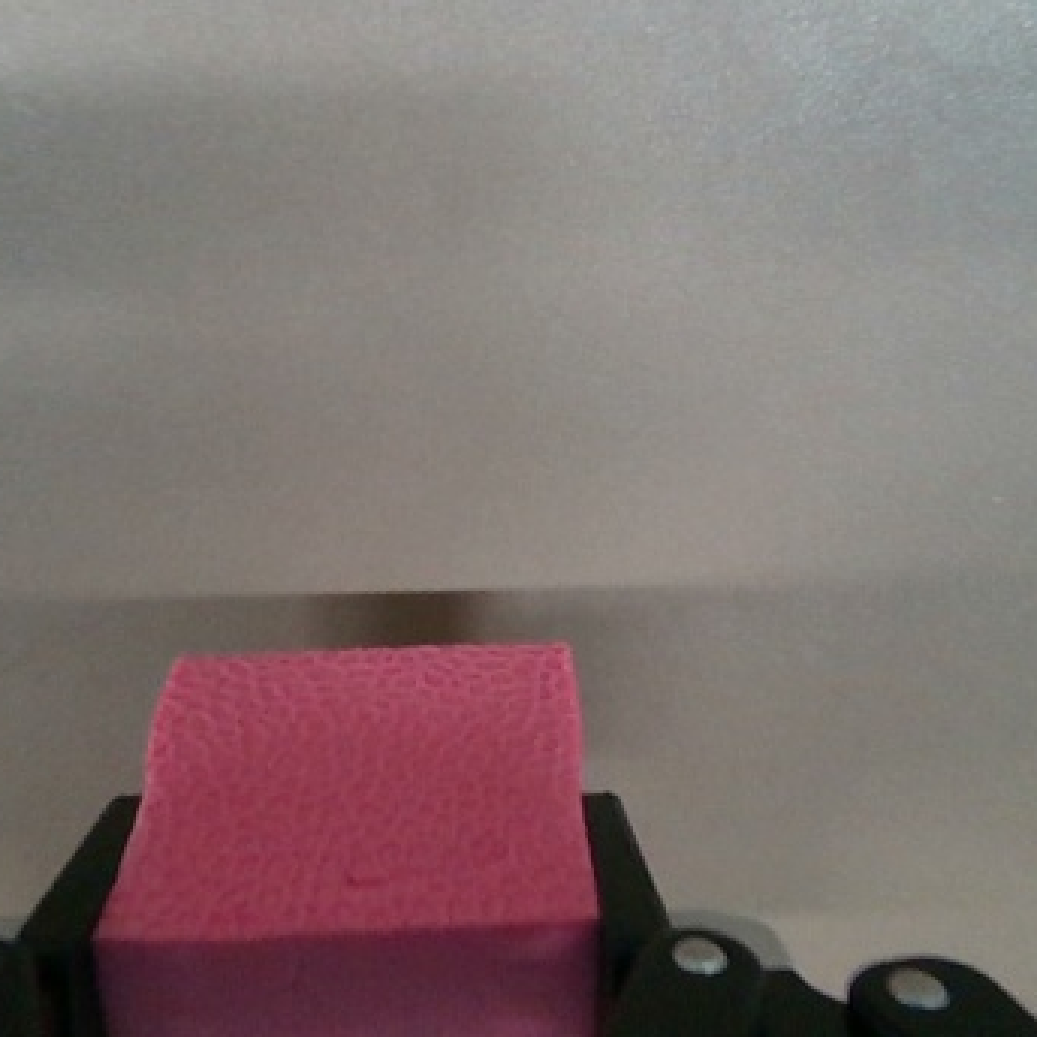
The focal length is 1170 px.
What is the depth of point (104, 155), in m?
0.181
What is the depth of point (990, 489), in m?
0.194
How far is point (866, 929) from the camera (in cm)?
22.1
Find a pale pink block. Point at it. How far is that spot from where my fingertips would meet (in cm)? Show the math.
Where the fingertips would meet: pixel (367, 839), depth ≈ 16.4 cm
Pale pink block: pixel (348, 939), depth ≈ 12.1 cm
Forward = object depth − fingertip depth = 12.1 − 16.4 = -4.3 cm
Right of the fingertips ≈ 0.1 cm
Down from the fingertips ≈ -0.5 cm
Distance = √(forward² + right² + down²) = √((-4.3)² + 0.1² + (-0.5)²) = 4.3 cm
